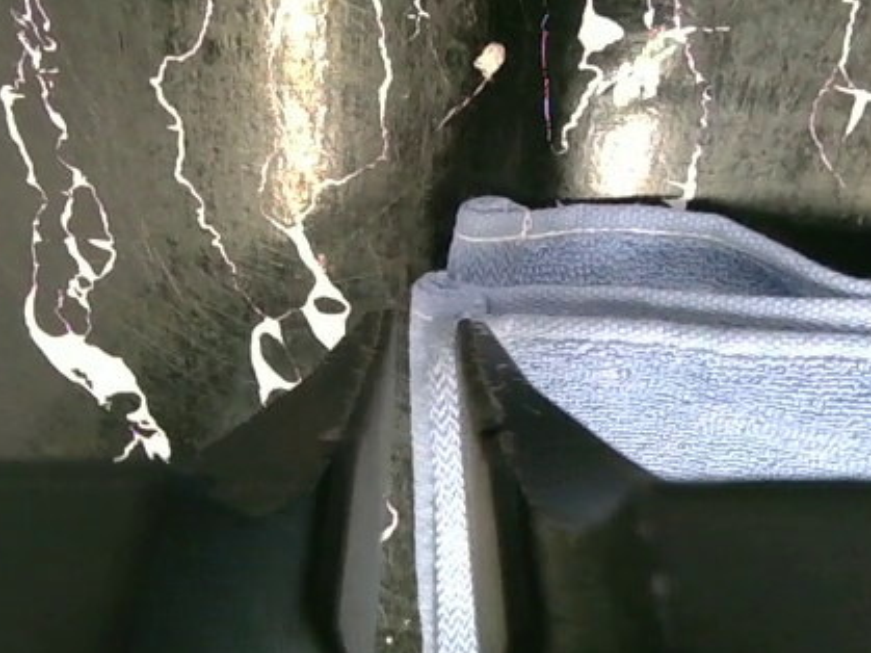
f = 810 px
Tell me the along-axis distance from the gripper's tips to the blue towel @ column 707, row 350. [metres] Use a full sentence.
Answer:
Counting only the direction the gripper points, the blue towel @ column 707, row 350 is ahead of the jaw tips by 0.007 m.
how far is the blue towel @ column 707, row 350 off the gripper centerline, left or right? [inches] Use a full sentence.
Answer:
The lateral offset of the blue towel @ column 707, row 350 from the gripper fingertips is 2.2 in to the right.
